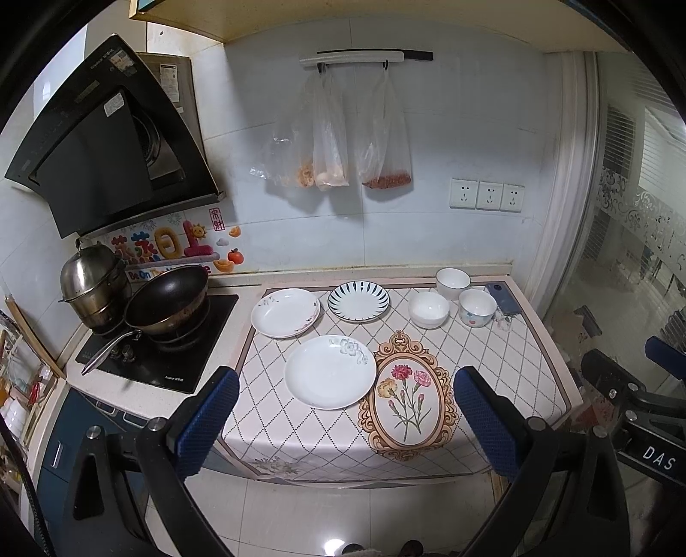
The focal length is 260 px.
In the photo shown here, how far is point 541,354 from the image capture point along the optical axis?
54.9 centimetres

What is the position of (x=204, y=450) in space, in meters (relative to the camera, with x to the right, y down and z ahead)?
(-0.052, 0.060, 0.074)

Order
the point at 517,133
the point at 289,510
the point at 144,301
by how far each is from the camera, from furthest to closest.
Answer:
the point at 289,510, the point at 144,301, the point at 517,133

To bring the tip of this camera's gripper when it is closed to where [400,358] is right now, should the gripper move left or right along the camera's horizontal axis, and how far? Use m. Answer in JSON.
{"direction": "right", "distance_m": 0.133}

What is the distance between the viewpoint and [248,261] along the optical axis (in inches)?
33.50

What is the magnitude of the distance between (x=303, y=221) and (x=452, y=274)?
19.02 inches

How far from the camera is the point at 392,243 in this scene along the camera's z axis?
79.9 centimetres

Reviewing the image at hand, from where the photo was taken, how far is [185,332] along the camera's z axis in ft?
2.070

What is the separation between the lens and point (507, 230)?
743 millimetres

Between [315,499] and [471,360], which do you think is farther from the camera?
[315,499]

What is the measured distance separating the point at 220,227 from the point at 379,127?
57.0 centimetres

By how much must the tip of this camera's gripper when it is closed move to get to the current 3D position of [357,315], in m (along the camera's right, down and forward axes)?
(0.036, 0.036, 0.605)

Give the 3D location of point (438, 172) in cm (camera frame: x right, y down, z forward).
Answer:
(26.1, -33.0, 64.5)

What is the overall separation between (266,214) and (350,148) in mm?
317

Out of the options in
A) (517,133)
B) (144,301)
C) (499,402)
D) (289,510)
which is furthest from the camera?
(289,510)

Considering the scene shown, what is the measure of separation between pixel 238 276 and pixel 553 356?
1034 mm

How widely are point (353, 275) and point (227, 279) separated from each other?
0.451m

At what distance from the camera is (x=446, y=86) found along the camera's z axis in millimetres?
485

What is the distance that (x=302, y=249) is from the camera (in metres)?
0.820

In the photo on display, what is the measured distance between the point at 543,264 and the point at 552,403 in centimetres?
45.1

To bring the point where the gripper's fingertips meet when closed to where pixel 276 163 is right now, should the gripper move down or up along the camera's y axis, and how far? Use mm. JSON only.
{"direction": "up", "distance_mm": 348}

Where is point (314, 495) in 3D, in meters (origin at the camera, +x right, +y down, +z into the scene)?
(-0.135, 0.922, 0.911)

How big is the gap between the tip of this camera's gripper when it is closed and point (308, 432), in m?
0.428

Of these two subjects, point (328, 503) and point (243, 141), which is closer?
point (243, 141)

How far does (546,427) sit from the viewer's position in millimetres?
60

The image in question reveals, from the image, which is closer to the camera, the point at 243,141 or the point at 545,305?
the point at 243,141

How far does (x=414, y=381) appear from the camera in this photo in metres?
0.552
